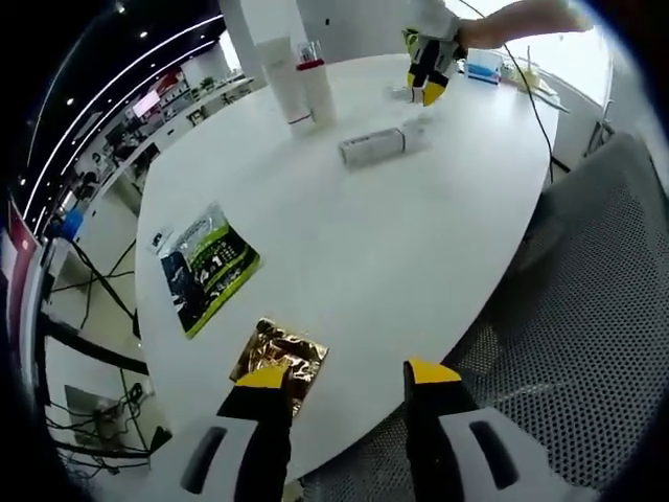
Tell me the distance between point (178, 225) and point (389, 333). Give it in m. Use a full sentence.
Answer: The actual distance between point (178, 225) and point (389, 333) is close to 0.332 m.
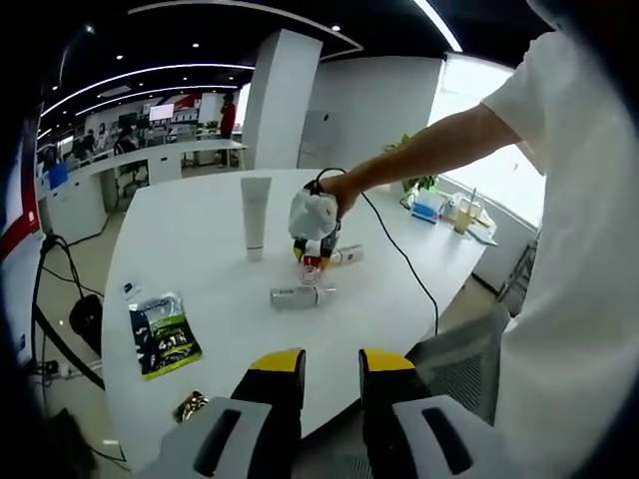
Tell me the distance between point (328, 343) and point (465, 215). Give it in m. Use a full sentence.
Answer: The actual distance between point (328, 343) and point (465, 215) is close to 0.908 m.
